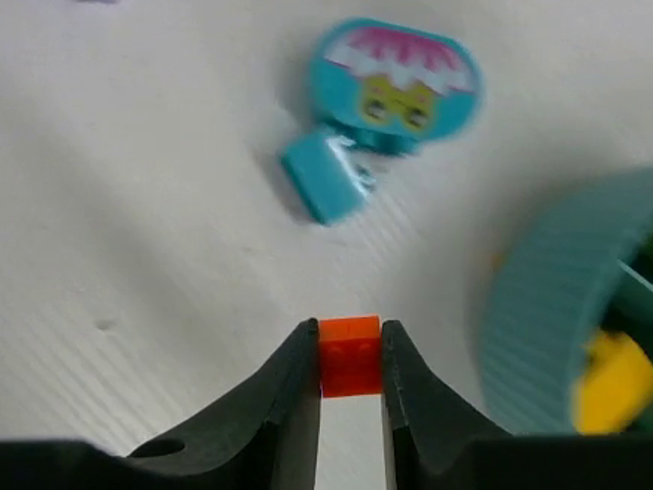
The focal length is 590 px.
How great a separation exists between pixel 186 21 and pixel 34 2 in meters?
0.052

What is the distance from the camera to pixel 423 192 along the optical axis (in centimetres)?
24.4

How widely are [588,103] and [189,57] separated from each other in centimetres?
16.9

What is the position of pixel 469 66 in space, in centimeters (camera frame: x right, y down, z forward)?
(5.2, -6.5, 21.1)

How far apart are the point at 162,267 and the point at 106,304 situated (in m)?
0.025

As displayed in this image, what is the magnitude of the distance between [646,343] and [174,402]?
0.573 feet

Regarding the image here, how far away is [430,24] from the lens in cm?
24.0

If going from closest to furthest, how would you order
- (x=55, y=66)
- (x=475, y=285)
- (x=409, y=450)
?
(x=409, y=450), (x=55, y=66), (x=475, y=285)

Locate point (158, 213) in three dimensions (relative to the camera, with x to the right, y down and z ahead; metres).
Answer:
(-0.064, -0.012, 0.229)

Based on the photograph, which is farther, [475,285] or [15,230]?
[475,285]

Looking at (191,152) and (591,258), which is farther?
(191,152)

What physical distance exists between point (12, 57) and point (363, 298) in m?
0.157

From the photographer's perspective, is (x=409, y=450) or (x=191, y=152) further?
(x=191, y=152)

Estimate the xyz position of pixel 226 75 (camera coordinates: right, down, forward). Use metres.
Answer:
(-0.038, -0.065, 0.229)

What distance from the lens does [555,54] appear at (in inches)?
9.80

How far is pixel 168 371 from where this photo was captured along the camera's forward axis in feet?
0.768

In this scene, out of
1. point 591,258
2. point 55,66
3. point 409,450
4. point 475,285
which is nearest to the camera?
point 409,450

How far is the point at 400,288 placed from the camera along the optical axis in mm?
246

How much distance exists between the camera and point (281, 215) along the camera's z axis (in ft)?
0.775

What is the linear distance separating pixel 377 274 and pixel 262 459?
0.172 m

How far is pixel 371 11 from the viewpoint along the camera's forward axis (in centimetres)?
23.6

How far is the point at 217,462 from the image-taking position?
64 millimetres

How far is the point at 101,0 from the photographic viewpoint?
21.9cm
